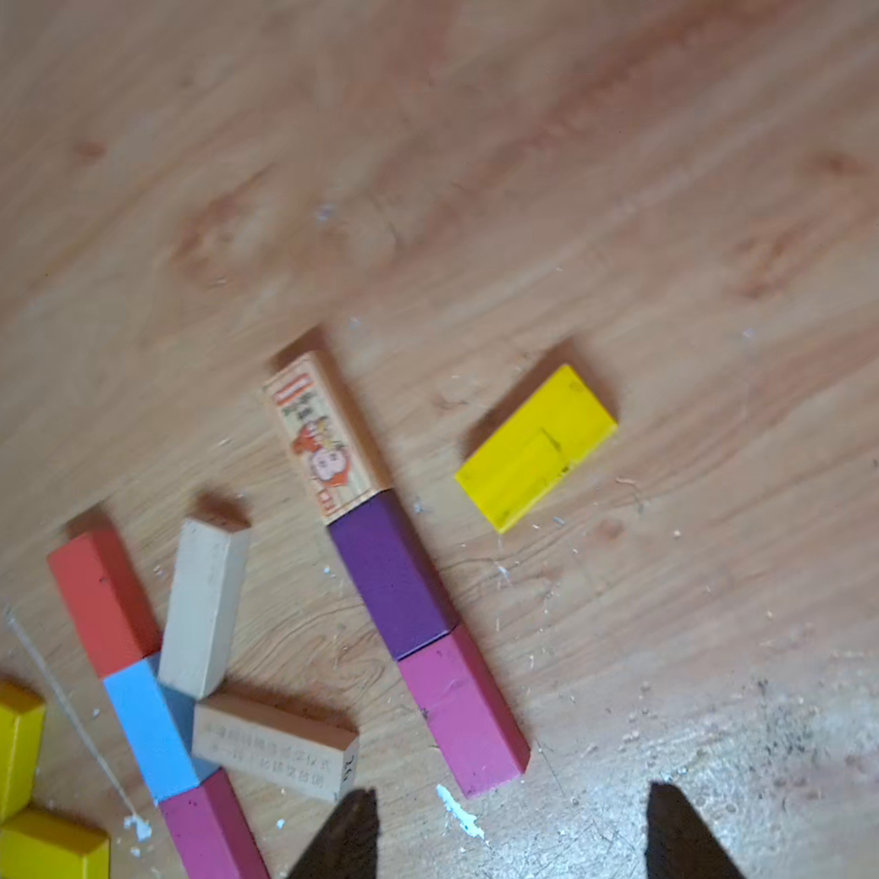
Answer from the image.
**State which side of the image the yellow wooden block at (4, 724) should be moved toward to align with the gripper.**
right

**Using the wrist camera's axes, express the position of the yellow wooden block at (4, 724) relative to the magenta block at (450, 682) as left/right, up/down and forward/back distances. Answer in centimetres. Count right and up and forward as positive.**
(-23.5, -3.9, 5.9)

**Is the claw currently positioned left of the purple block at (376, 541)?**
No

